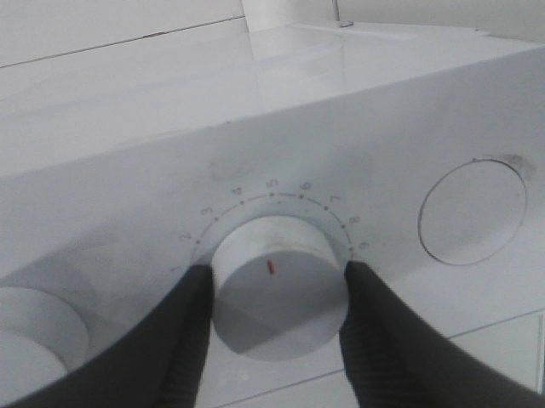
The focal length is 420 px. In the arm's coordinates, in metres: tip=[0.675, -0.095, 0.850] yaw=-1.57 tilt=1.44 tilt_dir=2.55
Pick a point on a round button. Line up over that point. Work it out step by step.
Round button: pixel (472, 212)
Spot straight below the gripper: (273, 298)
Gap right in the image: about -0.010 m (measured in the arm's xy plane; from this camera angle, the point appears right of the landing spot)
Gap up in the image: about 0.000 m
Image right, in the arm's axes = (cos(yaw), sin(yaw)) = (cos(-1.57), sin(-1.57)) = (0.001, -1.000)
Image up, in the arm's axes = (-sin(yaw), cos(yaw)) = (1.000, 0.001)
Move = gap right * image right + gap up * image up = -0.010 * (0.001, -1.000) + 0.000 * (1.000, 0.001) = (0.000, 0.010) m
Target = tip + move = (0.675, -0.095) + (0.000, 0.010) = (0.675, -0.085) m
Distance to move = sqrt(0.000^2 + 0.010^2) = 0.010 m
Lined up before moving (within 0.02 m)? 0.010 < 0.02, so yes
